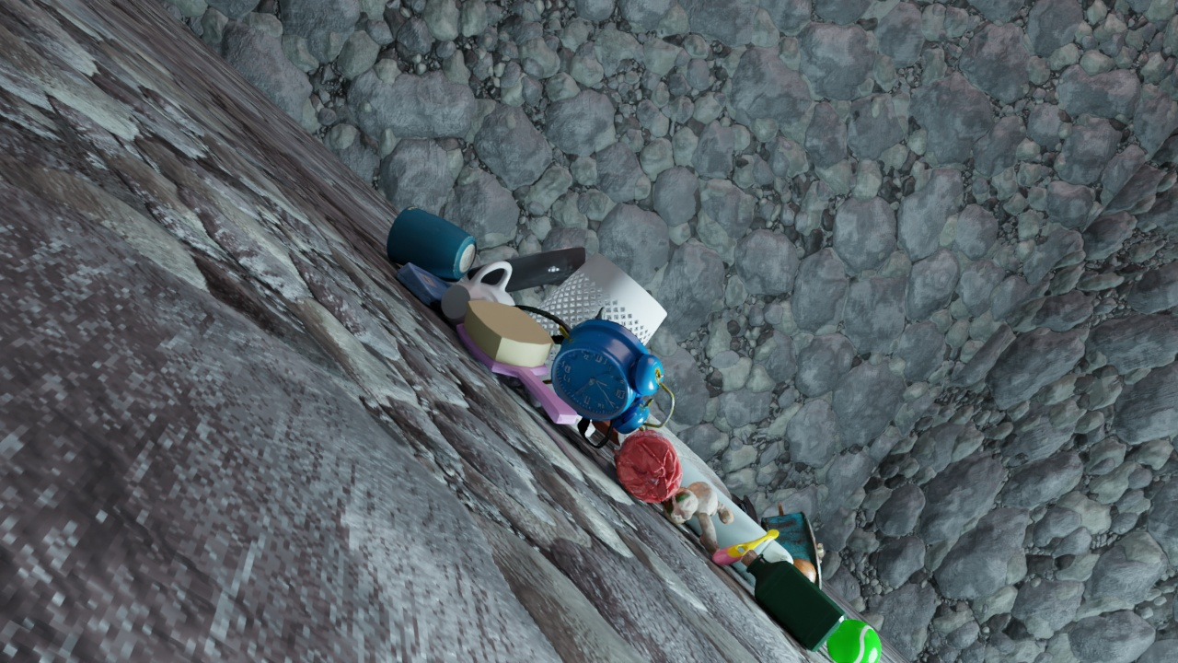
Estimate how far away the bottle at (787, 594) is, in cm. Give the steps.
Edges: (743, 556), (829, 635)
True size across the view ~ 14.0 cm
Size in pixels = sqrt((829 - 743)**2 + (635 - 556)**2) = 117 px
Focal length ~ 840 px
Distance from the camera = focal length * true size / size in pixels = 840 * 14.0 / 117 = 100.5 cm
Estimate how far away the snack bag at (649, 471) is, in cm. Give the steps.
Edges: (649, 429), (649, 503)
True size across the view ~ 8.9 cm
Size in pixels = 503 - 429 = 74 px
Distance from the camera = focal length * true size / size in pixels = 840 * 8.9 / 74 = 101.0 cm
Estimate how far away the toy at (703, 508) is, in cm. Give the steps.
Edges: (664, 503), (718, 548)
True size across the view ~ 8.7 cm
Size in pixels = sqrt((718 - 664)**2 + (548 - 503)**2) = 70 px
Distance from the camera = focal length * true size / size in pixels = 840 * 8.7 / 70 = 104.4 cm
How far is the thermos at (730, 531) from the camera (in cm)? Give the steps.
Edges: (682, 456), (783, 560)
True size across the view ~ 19.7 cm
Size in pixels = sqrt((783 - 682)**2 + (560 - 456)**2) = 145 px
Distance from the camera = focal length * true size / size in pixels = 840 * 19.7 / 145 = 114.1 cm
